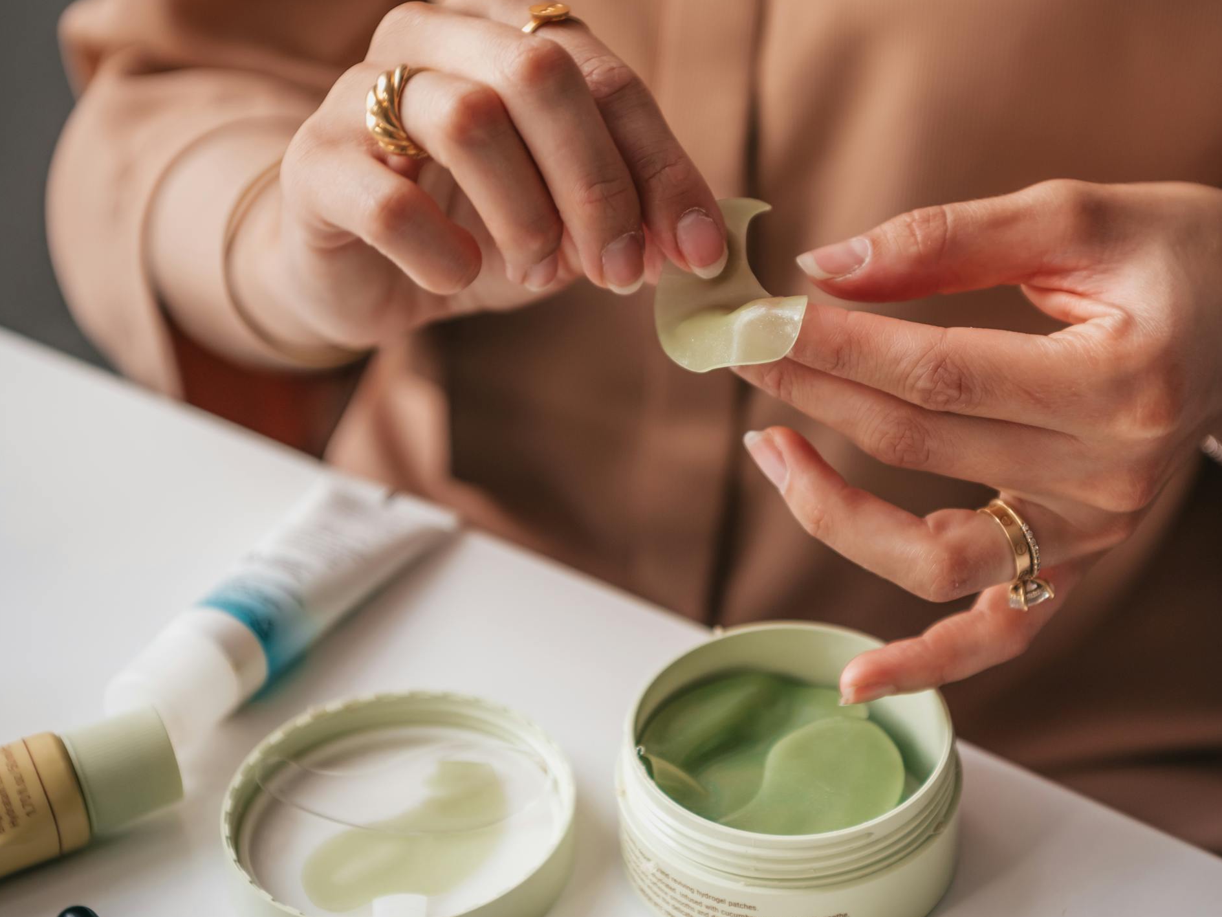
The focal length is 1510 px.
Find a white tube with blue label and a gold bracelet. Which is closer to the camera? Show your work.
White tube with blue label: pixel (276, 604), depth: about 33.1 cm
Gold bracelet: pixel (238, 307), depth: about 39.3 cm
Compare the depths: 33.1 < 39.3
Closer: white tube with blue label
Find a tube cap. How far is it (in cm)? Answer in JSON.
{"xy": [188, 675], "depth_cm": 31.0}
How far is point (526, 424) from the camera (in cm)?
44.9
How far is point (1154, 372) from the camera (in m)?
0.267
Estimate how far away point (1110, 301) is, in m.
0.276
